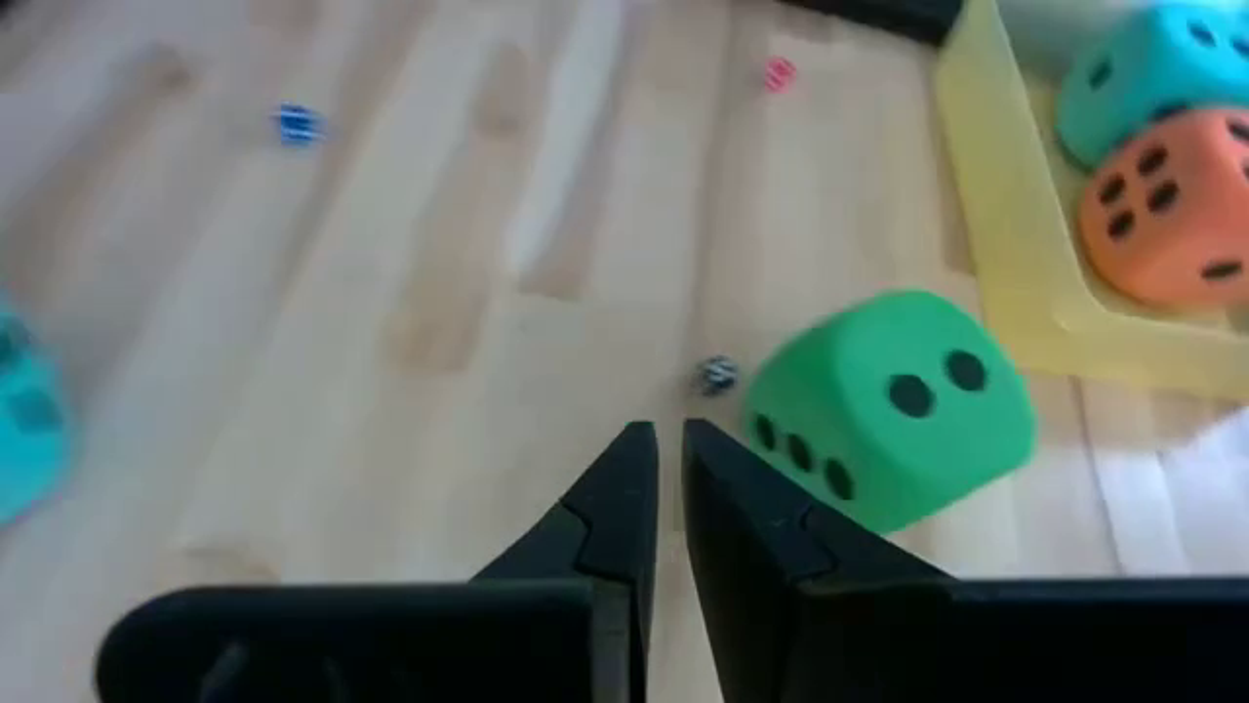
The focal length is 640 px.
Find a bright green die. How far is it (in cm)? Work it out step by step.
Location: (890, 420)
Edges: (833, 317), (939, 508)
Apparent size = √((939 − 833)² + (508 − 317)²) = 218 px
Real size ≈ 7.4 cm
Distance = focal length × real size ÷ apparent size = 640 × 7.4 ÷ 218 = 21.7 cm
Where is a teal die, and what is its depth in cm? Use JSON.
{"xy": [1164, 67], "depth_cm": 36.0}
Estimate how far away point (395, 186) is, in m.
0.32
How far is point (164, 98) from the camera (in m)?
0.32
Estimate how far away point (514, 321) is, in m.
0.29
